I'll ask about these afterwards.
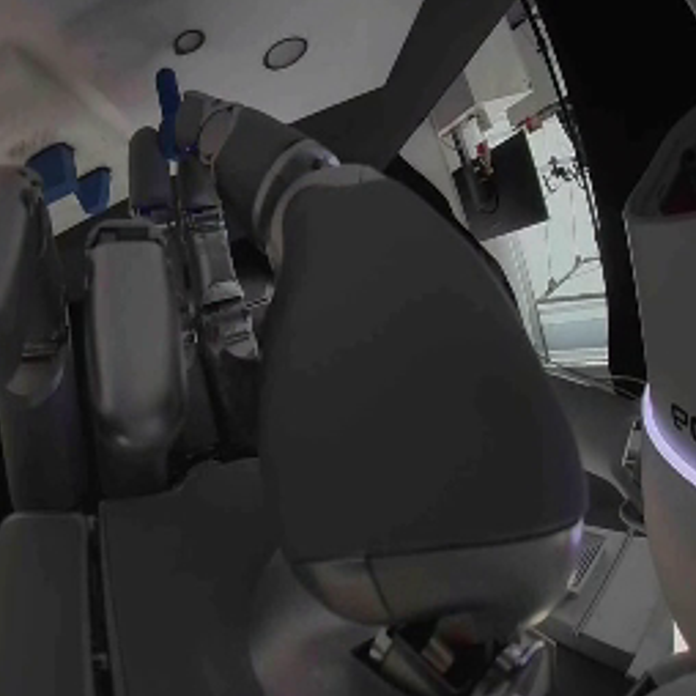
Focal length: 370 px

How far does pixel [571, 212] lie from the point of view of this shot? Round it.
3.0 m
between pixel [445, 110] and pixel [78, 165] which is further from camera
pixel [445, 110]
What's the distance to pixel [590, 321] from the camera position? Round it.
3.4 m
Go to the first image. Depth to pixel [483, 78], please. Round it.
1.3 m
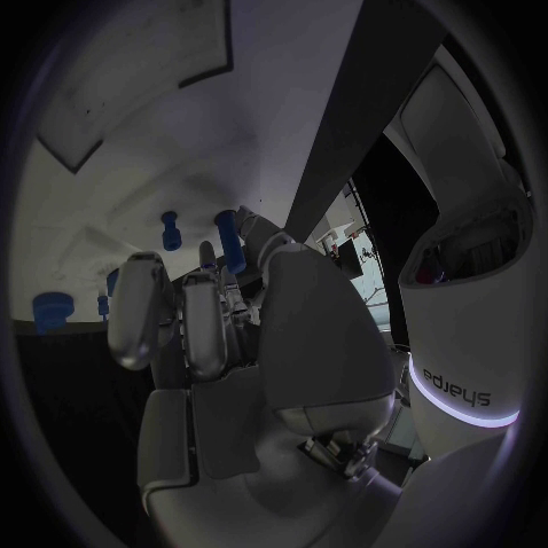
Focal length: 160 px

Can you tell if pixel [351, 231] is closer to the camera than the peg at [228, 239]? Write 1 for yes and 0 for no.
0
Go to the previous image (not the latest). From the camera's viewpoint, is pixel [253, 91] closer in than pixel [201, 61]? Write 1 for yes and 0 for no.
0
